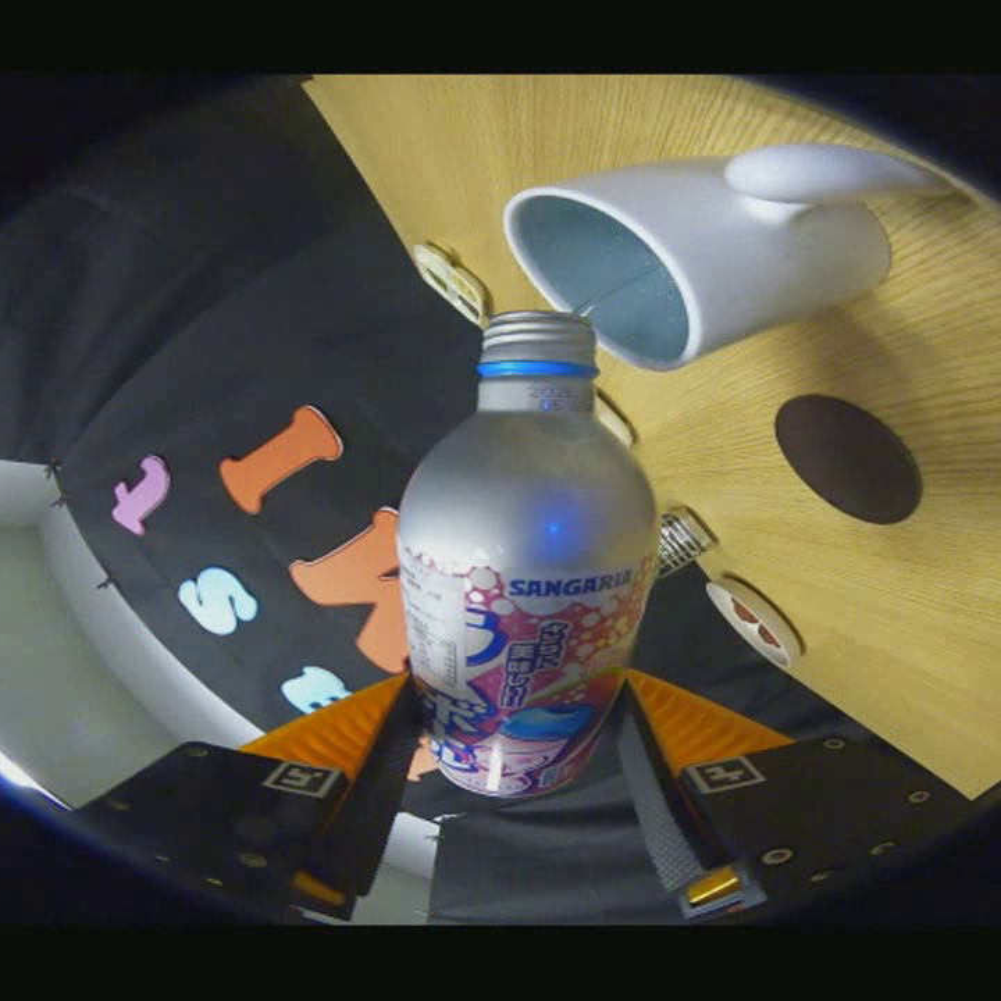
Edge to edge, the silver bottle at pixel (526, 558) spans 0.06m.
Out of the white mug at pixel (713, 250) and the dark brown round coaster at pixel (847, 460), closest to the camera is the white mug.
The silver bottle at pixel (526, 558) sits 0.09m from the camera.
